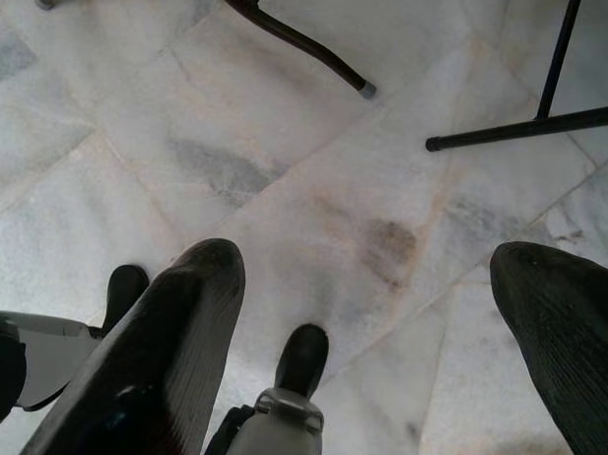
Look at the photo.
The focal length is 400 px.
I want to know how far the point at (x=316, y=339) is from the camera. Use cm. 64.3 centimeters
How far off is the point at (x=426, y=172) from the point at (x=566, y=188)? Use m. 0.238 meters
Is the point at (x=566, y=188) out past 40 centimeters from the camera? yes
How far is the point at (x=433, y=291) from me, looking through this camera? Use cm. 65.5 centimeters
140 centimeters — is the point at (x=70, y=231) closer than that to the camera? yes
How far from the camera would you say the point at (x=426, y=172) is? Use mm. 677 millimeters
